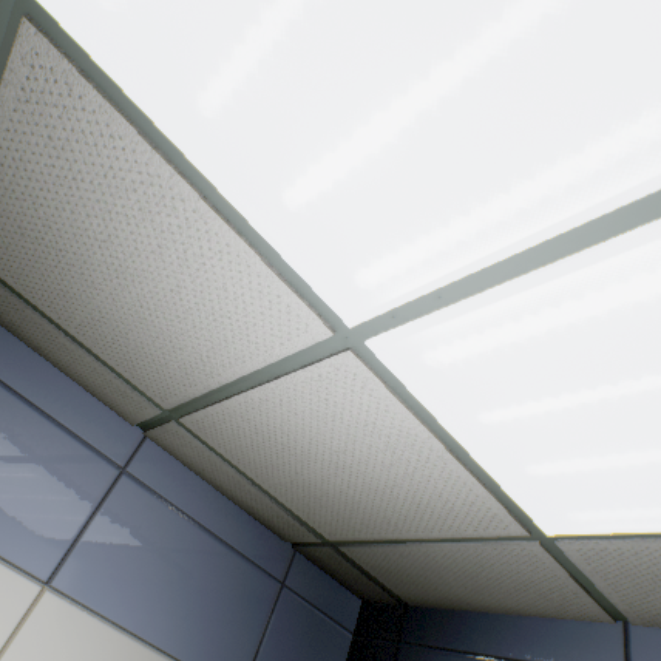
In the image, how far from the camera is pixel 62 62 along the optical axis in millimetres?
991

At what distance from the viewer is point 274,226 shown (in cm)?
111

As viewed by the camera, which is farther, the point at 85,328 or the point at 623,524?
the point at 85,328

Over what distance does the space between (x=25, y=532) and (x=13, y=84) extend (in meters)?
1.49

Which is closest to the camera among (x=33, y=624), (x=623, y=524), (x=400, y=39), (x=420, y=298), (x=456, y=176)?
(x=400, y=39)

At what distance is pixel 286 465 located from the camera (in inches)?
74.3

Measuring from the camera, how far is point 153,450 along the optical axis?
214 cm

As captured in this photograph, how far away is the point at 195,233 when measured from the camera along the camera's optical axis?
120 cm

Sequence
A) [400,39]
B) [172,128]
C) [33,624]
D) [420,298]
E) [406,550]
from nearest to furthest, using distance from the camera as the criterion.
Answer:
[400,39] < [172,128] < [420,298] < [33,624] < [406,550]

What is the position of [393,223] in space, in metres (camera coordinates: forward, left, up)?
(1.02, -0.12, 0.21)

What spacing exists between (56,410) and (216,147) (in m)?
1.43

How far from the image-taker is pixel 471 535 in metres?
1.79

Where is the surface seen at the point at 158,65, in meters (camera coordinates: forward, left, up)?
(0.94, 0.33, 0.50)

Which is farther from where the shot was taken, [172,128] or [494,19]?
[172,128]

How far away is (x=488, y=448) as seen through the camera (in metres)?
1.42

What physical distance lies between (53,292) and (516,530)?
1734mm

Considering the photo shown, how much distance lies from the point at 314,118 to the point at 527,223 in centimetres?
43

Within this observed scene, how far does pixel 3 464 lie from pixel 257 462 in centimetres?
95

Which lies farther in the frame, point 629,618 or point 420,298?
point 629,618

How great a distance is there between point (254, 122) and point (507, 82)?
17.5 inches

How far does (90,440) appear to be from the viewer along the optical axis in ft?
6.42

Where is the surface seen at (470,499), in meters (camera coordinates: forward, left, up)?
(1.63, -0.45, -0.56)

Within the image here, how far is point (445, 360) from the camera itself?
4.06 feet
